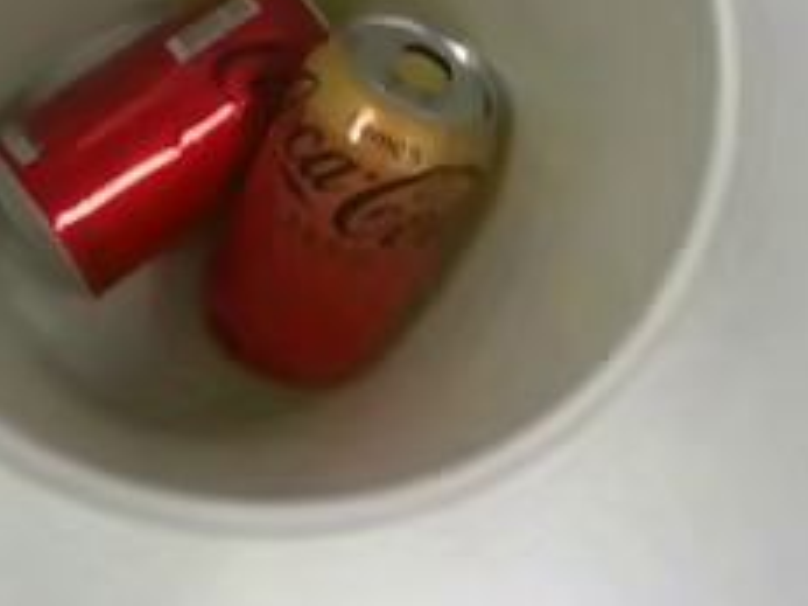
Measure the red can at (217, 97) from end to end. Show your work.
True size ≈ 11.6 cm
Edges: (25, 226), (322, 28)
Apparent size = √((322 - 25)² + (226 - 28)²) = 357 px
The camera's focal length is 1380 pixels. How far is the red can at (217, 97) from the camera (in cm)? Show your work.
Distance from the camera = focal length × true size / apparent size = 1380 × 11.6 / 357 = 44.8 cm
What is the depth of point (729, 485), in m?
0.536
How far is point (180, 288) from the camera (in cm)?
49.5
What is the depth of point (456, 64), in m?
0.407
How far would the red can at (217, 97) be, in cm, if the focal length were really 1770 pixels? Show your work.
Distance from the camera = focal length × true size / apparent size = 1770 × 11.6 / 357 = 57.5 cm
